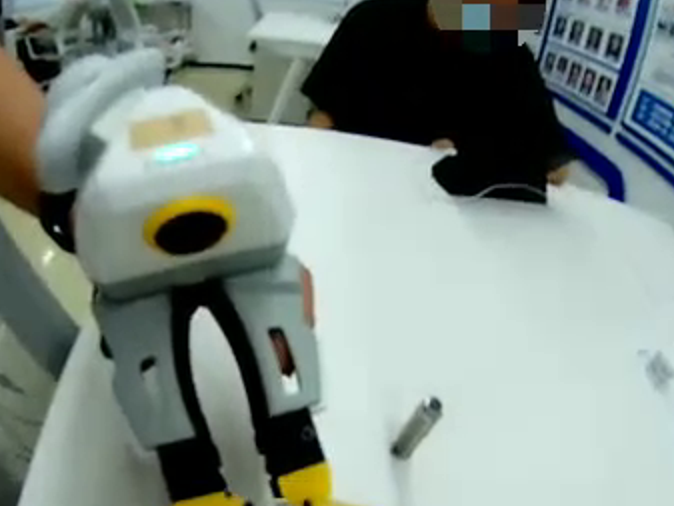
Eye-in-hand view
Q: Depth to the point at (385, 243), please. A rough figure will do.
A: roughly 46 centimeters
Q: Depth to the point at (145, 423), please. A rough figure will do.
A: roughly 13 centimeters
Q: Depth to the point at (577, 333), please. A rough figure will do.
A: roughly 40 centimeters
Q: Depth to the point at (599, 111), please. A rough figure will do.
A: roughly 238 centimeters
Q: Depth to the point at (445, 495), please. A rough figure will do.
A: roughly 23 centimeters
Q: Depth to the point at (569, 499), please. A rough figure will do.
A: roughly 24 centimeters
